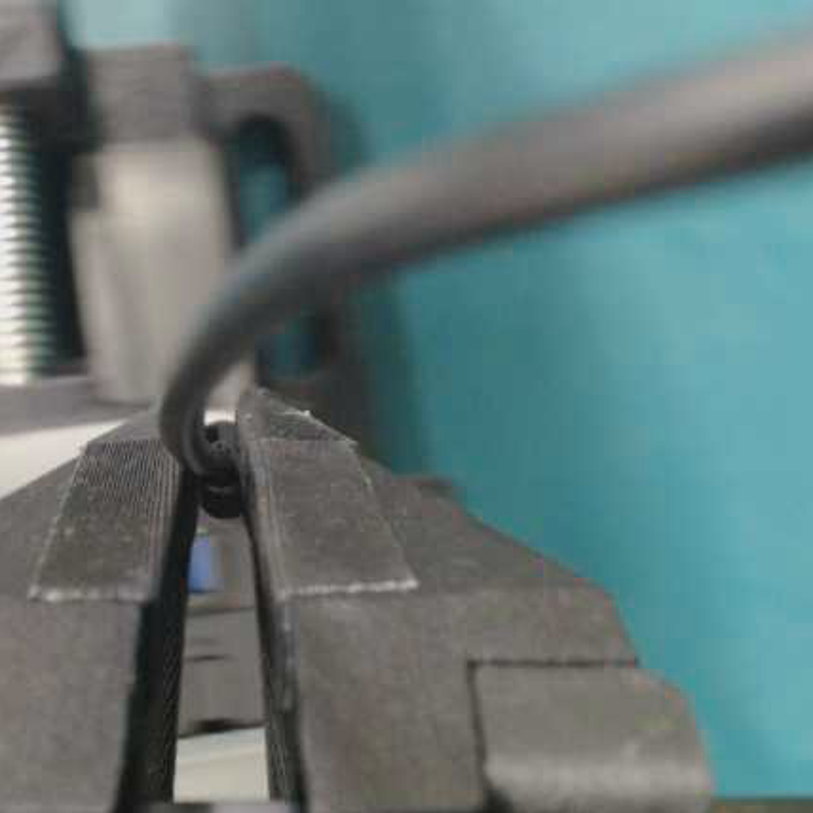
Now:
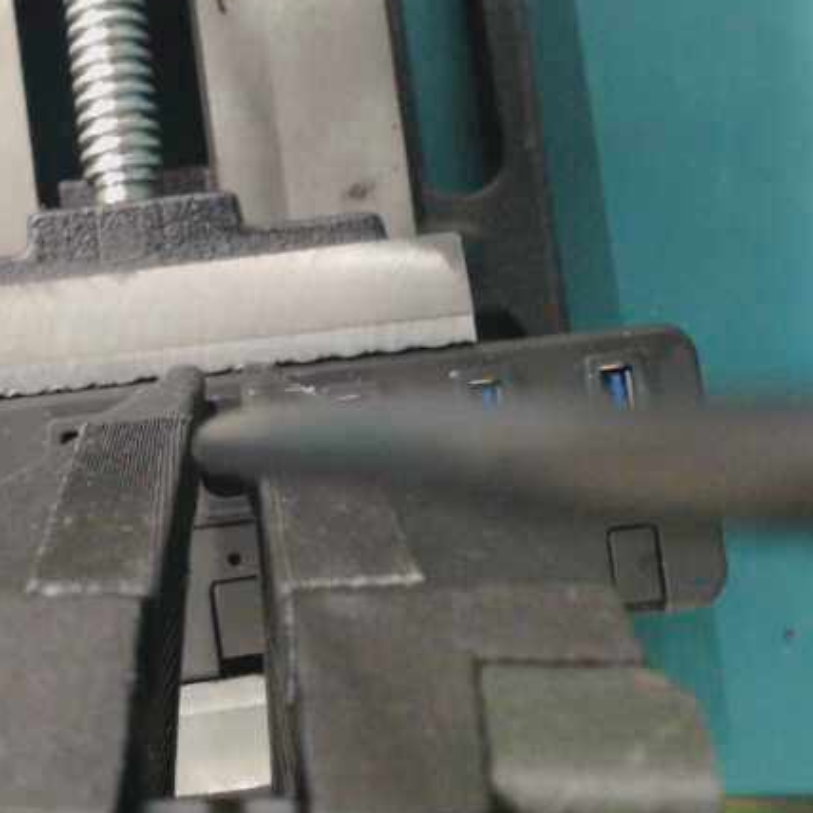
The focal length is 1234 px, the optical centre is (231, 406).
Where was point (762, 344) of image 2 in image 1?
[551, 538]
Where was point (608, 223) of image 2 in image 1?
[423, 445]
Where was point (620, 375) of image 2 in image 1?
hidden
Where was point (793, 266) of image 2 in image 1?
[571, 477]
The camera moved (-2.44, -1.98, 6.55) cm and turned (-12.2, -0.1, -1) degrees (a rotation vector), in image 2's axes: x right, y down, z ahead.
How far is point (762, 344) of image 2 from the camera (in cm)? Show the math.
Same point in image 1: (551, 538)
Lens distortion: small
Without the rotation = (551, 538) rotated by (12.2, 0.1, 1) degrees = (553, 280)
Shift in x = 553 − 762 = -209 px
Pixels from centre = 553 − 231 = 322 px
Depth = (focal length × move right − pixels from centre × move ahead) ÷ shift = (1234 × (-2.44) − 322 × 6.55) ÷ (-209) = (-3010.96 − 2109.1) ÷ (-209) = -5120.06 ÷ (-209) = 24.5 cm
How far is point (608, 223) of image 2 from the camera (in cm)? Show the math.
Same point in image 1: (423, 445)
Lens distortion: small
Without the rotation = (423, 445) rotated by (12.2, 0.1, 1) degrees = (430, 183)
Shift in x = 430 − 608 = -178 px
Pixels from centre = 430 − 231 = 199 px
Depth = (focal length × move right − pixels from centre × move ahead) ÷ shift = (1234 × (-2.44) − 199 × 6.55) ÷ (-178) = (-3010.96 − 1303.45) ÷ (-178) = -4314.41 ÷ (-178) = 24.2 cm
